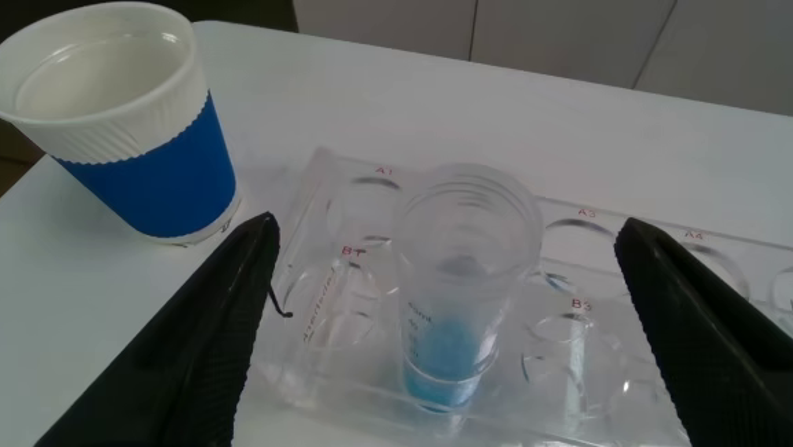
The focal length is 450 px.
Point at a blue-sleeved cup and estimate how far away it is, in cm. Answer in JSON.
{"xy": [125, 117], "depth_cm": 15.4}
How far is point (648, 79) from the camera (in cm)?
98.2
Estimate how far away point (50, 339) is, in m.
0.200
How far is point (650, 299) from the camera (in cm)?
10.1
